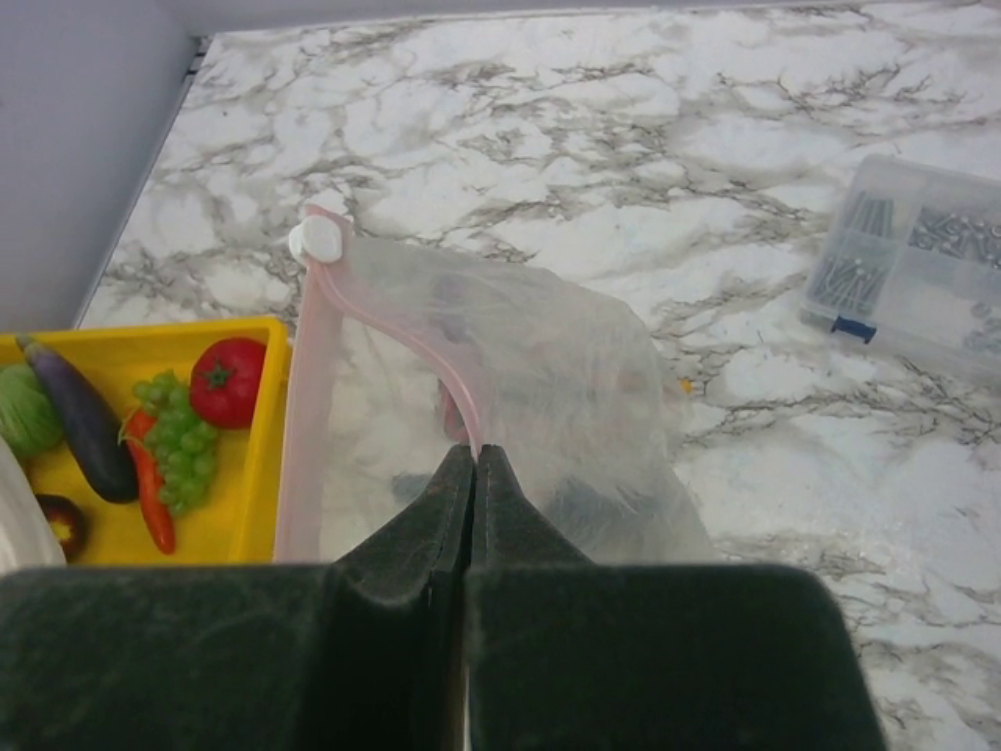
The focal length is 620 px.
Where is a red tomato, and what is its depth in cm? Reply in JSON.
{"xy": [227, 368], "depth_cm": 52.4}
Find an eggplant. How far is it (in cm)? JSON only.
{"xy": [91, 426], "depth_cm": 56.5}
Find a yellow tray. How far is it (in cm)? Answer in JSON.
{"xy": [252, 470], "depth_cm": 49.1}
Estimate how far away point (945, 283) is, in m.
0.422
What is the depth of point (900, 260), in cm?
43.1
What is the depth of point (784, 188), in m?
0.514
